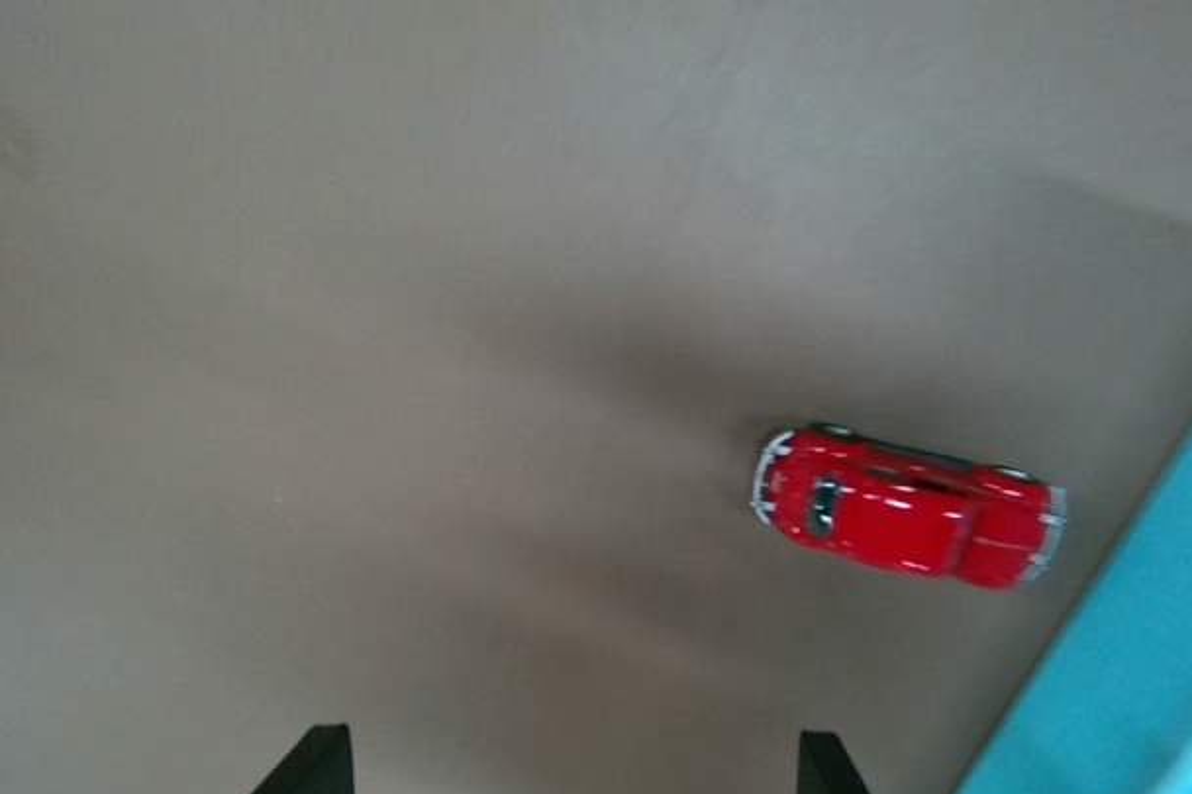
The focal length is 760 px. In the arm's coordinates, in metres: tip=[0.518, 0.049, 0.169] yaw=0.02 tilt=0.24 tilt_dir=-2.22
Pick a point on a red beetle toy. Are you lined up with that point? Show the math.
Red beetle toy: at (908, 512)
Going straight down, the gripper lands at: (662, 495)
Gap right in the image ≈ 0.090 m
Gap up in the image ≈ 0.013 m, after correcting for the viewing angle (in raw pixels, the point is below the landing spot)
Image right, in the arm's axes = (cos(yaw), sin(yaw)) = (cos(0.02), sin(0.02)) = (1.000, 0.020)
Image up, in the arm's axes = (-sin(yaw), cos(yaw)) = (-0.020, 1.000)
Move = gap right · image right + gap up · image up = 0.090 · (1.000, 0.020) + 0.013 · (-0.020, 1.000) = (0.090, 0.015) m
New position = tip + move = (0.518, 0.049) + (0.090, 0.015) = (0.608, 0.064) m
Distance to move = √(0.090² + 0.015²) = 0.091 m
Lined up (within 0.02 m)? 0.091 ≥ 0.02, so no
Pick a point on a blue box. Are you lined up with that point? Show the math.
Blue box: at (1159, 726)
Going straight down, the gripper lands at: (662, 495)
Gap right in the image ≈ 0.159 m
Gap up in the image ≈ -0.035 m
Image right, in the arm's axes = (cos(yaw), sin(yaw)) = (cos(0.02), sin(0.02)) = (1.000, 0.020)
Image up, in the arm's axes = (-sin(yaw), cos(yaw)) = (-0.020, 1.000)
Move = gap right · image right + gap up · image up = 0.159 · (1.000, 0.020) + (-0.035) · (-0.020, 1.000) = (0.160, -0.032) m
New position = tip + move = (0.518, 0.049) + (0.160, -0.032) = (0.678, 0.017) m
Distance to move = √(0.160² + (-0.032)²) = 0.163 m
Lined up (within 0.02 m)? 0.163 ≥ 0.02, so no
